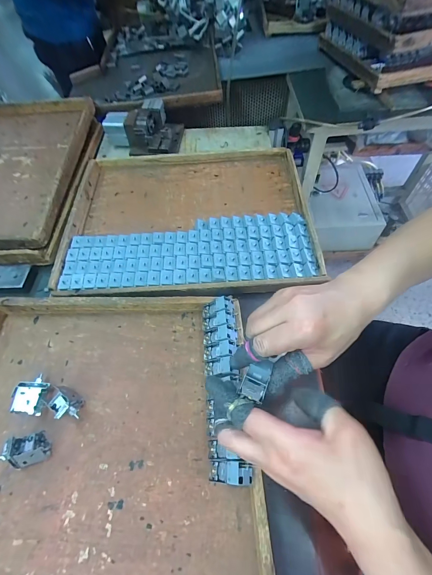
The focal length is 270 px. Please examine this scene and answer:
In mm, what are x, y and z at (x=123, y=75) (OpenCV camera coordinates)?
(-324, -747, 955)

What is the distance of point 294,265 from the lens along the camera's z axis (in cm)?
49.5

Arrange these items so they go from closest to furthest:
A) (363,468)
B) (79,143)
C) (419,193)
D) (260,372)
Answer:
(363,468), (260,372), (79,143), (419,193)

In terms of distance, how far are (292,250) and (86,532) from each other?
49.9cm

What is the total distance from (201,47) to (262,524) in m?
1.310

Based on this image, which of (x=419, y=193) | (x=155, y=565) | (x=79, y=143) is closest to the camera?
(x=155, y=565)

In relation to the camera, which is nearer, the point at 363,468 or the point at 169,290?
the point at 363,468

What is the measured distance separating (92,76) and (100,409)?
1.021 m

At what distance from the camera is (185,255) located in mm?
513

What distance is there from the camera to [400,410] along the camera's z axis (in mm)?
324

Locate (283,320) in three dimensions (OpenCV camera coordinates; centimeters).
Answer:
(6.2, 3.1, 24.9)

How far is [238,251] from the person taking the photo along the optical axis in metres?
0.514

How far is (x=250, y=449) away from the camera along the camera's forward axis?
8.88 inches

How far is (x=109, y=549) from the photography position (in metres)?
0.308

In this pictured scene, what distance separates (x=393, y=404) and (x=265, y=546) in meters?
0.221

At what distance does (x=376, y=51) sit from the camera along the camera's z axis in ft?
2.292

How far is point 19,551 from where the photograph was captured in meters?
0.299

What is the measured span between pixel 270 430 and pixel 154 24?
4.640ft

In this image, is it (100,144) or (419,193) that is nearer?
(100,144)

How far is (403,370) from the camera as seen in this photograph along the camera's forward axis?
37.4 centimetres

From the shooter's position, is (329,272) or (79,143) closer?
(79,143)

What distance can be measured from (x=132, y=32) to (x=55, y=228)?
1.034 m

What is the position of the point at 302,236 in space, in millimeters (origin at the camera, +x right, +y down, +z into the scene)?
(169, -100, 529)
